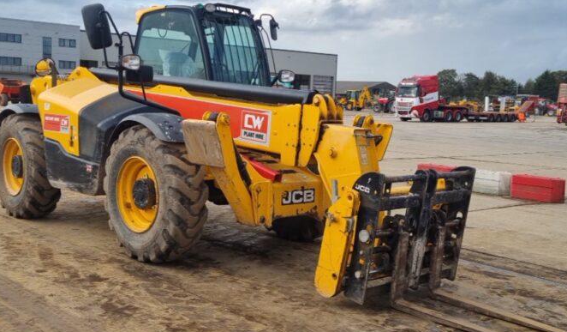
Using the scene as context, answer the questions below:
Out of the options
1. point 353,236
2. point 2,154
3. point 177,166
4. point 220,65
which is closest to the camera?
point 353,236

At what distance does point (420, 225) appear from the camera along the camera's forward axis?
462cm

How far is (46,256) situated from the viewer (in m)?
5.71

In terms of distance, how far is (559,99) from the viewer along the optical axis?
40.0m

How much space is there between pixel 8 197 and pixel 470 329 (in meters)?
5.46

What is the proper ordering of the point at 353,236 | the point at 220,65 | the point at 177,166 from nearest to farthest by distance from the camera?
the point at 353,236 → the point at 177,166 → the point at 220,65

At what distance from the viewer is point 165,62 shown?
6.47m

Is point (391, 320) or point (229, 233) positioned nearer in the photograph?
point (391, 320)

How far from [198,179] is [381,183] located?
5.36 ft

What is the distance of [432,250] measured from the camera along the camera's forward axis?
4794mm

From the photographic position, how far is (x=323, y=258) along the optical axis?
4.46 m

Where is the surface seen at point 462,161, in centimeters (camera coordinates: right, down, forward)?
(479, -12, 1704)

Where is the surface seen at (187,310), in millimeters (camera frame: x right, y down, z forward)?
(-681, 1023, 4462)

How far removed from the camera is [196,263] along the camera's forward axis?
5.68 metres

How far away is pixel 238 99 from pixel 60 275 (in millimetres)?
2146

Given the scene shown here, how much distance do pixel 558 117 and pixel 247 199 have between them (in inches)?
1616

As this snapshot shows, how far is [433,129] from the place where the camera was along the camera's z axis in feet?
115

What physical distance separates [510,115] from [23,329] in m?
51.5

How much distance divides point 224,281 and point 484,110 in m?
53.1

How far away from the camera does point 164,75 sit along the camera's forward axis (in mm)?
6472

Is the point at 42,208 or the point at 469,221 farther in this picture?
the point at 469,221

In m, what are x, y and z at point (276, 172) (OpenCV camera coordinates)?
(-0.06, 0.06, 5.17)

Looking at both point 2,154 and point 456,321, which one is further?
point 2,154
